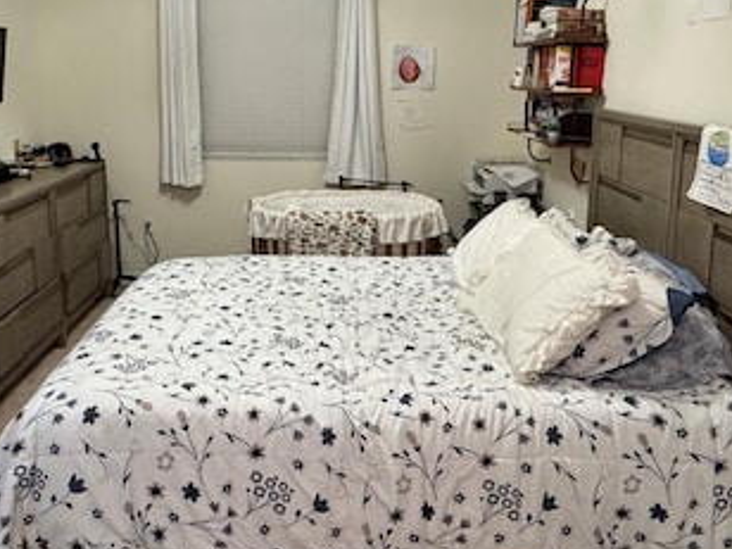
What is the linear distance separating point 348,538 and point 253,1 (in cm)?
325

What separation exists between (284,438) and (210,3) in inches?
124

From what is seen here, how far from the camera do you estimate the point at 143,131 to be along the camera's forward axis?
4.19 m

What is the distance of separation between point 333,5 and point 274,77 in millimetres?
570

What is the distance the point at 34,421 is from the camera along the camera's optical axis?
170 centimetres

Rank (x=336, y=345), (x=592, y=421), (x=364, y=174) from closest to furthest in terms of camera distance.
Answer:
1. (x=592, y=421)
2. (x=336, y=345)
3. (x=364, y=174)

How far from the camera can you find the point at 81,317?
388 cm

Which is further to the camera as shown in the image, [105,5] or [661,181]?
[105,5]

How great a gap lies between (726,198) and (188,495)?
1.58 m

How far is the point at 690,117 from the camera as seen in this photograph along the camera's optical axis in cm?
221

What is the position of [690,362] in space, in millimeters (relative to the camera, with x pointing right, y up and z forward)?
(827, -210, 1835)

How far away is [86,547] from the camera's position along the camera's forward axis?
1738 millimetres

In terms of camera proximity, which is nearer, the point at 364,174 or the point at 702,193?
the point at 702,193

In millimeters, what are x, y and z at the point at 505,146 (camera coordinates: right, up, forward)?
(867, 828, 4265)

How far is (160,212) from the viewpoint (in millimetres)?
4345

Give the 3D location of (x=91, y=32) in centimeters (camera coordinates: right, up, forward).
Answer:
(-171, 151, 401)

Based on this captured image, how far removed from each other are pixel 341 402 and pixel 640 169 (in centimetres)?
140

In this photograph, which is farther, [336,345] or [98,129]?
[98,129]

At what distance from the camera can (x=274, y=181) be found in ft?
14.2

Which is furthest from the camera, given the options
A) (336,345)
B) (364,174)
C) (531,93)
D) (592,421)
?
(364,174)

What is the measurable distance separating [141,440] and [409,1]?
126 inches

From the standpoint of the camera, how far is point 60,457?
1688 mm

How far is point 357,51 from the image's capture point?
13.1 ft
